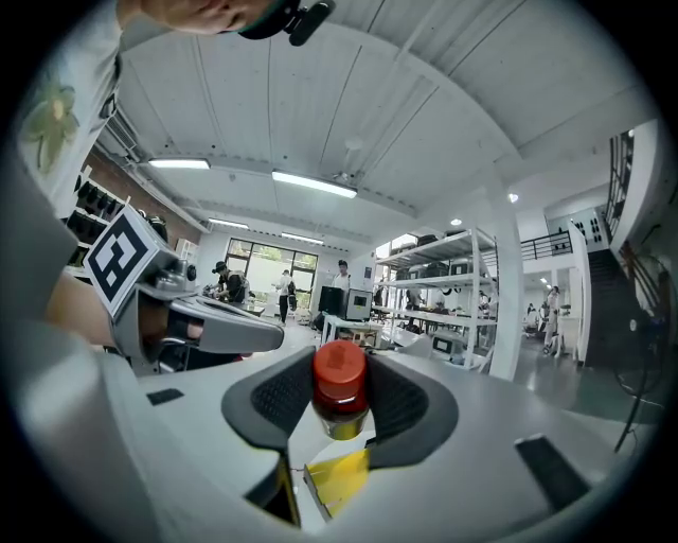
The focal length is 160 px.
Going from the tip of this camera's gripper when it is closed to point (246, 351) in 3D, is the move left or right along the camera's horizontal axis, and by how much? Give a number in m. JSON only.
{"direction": "left", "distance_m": 0.072}

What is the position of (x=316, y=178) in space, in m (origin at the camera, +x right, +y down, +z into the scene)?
(-0.304, -1.174, 1.927)

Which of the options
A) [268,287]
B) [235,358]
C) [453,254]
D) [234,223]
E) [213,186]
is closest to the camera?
[235,358]

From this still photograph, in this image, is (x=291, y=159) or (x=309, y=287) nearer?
(x=291, y=159)

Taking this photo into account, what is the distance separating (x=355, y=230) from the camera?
438.7 cm

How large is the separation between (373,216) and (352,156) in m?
1.737

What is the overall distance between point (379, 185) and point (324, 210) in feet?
5.003

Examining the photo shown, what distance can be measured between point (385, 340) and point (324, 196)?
3093mm

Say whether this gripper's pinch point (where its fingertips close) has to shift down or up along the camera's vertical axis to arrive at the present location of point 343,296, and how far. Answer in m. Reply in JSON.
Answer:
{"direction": "down", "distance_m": 0.405}

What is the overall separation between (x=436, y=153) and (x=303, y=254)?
487.4cm

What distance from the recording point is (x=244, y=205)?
357.5 cm

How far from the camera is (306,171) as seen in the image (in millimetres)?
2261

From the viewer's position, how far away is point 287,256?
17.920 feet

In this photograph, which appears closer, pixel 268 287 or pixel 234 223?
pixel 234 223

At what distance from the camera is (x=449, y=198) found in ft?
6.800

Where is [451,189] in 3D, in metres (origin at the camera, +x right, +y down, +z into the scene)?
(1.749, -1.221, 2.027)

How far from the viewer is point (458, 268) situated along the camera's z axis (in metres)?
1.547

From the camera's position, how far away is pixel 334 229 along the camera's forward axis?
14.524ft

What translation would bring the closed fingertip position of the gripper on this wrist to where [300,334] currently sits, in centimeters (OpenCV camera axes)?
(-96.0, 160.4, 361.3)

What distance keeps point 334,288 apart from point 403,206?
1976 millimetres

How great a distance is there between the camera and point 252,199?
130.16 inches

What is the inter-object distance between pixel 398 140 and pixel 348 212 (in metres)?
2.047

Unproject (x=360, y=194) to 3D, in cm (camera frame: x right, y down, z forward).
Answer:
(35.6, -121.9, 250.1)

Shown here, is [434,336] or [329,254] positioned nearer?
[434,336]

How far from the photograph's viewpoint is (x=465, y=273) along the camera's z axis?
1436 millimetres

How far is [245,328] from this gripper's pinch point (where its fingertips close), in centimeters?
7.3

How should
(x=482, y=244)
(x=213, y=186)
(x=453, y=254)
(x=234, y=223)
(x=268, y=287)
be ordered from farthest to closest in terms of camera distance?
1. (x=268, y=287)
2. (x=234, y=223)
3. (x=213, y=186)
4. (x=453, y=254)
5. (x=482, y=244)
